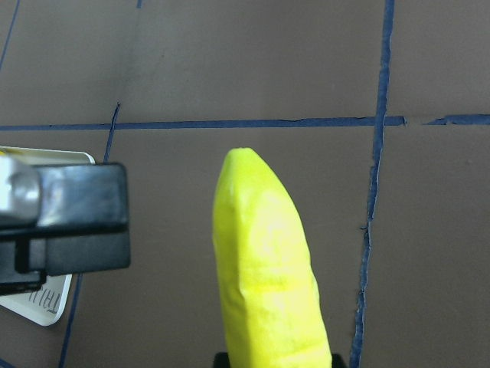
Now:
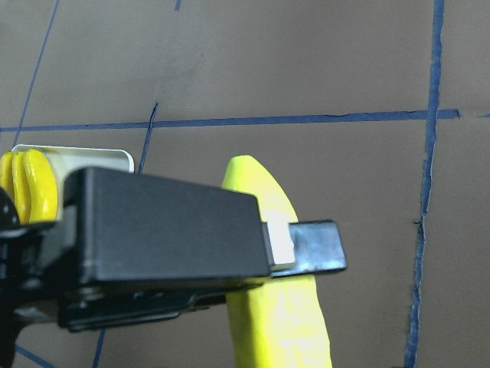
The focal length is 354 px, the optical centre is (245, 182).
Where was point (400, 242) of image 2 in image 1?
[348, 248]
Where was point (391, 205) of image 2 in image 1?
[340, 211]
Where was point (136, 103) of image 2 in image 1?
[98, 104]
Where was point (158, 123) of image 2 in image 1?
[119, 124]
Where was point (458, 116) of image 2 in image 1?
[404, 123]
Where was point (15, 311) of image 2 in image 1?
on the gripper
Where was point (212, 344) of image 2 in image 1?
[171, 347]
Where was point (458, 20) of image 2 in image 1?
[406, 26]
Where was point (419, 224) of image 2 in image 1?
[365, 230]
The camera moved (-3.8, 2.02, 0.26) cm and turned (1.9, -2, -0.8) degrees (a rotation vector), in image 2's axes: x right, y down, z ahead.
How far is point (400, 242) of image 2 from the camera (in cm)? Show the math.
In image 1: (348, 248)
Lens distortion: small
With the camera's turn undone = (348, 248) rotated by (-1.9, 2, 0.8) degrees = (361, 263)
Disparity in x = 361 - 400 = -39 px
Pixels from centre = 361 - 245 = 116 px
Depth = (focal length · move right - pixels from centre · move ahead) / disparity = (354 · (-3.8) - 116 · 0.26) / (-39) = (-1345.2 - 30.16) / (-39) = -1375.36 / (-39) = 35.3 cm
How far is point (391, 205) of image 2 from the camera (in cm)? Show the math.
In image 1: (340, 211)
Lens distortion: small
With the camera's turn undone = (340, 211) rotated by (-1.9, 2, 0.8) degrees = (353, 225)
Disparity in x = 353 - 391 = -38 px
Pixels from centre = 353 - 245 = 108 px
Depth = (focal length · move right - pixels from centre · move ahead) / disparity = (354 · (-3.8) - 108 · 0.26) / (-38) = (-1345.2 - 28.08) / (-38) = -1373.28 / (-38) = 36.1 cm
